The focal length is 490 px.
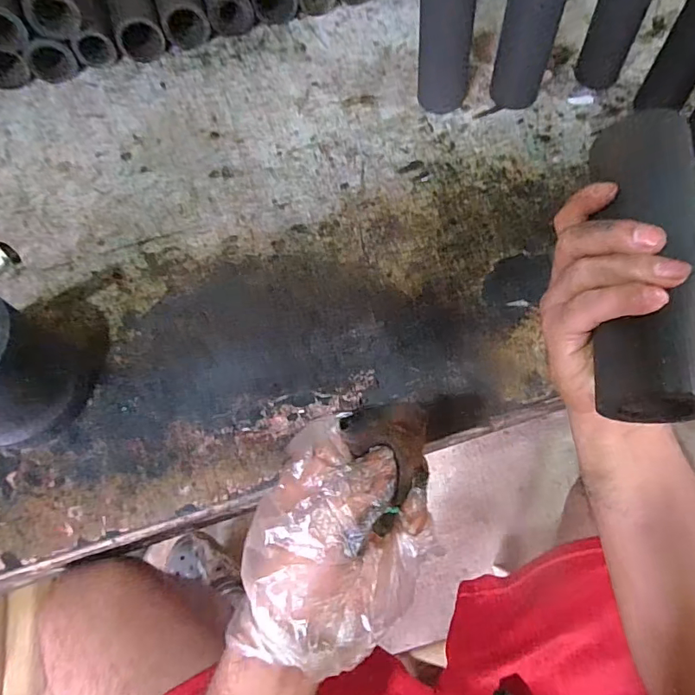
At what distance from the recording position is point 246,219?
0.54 metres

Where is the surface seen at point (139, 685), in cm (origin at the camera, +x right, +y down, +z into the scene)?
(-16.4, 27.1, 39.0)

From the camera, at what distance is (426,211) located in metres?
0.52

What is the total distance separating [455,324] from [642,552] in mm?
250

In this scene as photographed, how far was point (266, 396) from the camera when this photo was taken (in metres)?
0.45

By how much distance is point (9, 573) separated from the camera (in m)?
0.41

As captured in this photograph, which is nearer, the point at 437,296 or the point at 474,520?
the point at 437,296

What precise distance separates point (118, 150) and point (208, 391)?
1.072 feet

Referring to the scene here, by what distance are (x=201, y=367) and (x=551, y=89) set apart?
507mm

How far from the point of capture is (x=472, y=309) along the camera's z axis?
47.0 cm

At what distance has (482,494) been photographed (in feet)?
2.96

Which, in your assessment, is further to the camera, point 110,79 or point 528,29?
point 110,79

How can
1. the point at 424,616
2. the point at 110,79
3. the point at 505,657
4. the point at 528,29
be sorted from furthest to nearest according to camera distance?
the point at 424,616 > the point at 110,79 > the point at 528,29 > the point at 505,657

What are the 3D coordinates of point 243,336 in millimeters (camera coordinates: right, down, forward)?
(-98, -9, 478)

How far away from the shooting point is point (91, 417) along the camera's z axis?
454 mm

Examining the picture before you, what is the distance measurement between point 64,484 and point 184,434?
106 millimetres

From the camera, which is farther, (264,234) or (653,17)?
(653,17)

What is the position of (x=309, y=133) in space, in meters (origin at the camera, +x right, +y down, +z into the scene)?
(-0.041, -0.246, 0.582)

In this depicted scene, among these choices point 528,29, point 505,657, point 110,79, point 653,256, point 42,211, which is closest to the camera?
point 653,256

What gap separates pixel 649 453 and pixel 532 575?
0.27 metres

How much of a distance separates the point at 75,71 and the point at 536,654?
81.9cm

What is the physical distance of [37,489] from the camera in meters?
0.43

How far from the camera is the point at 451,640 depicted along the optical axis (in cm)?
47.0
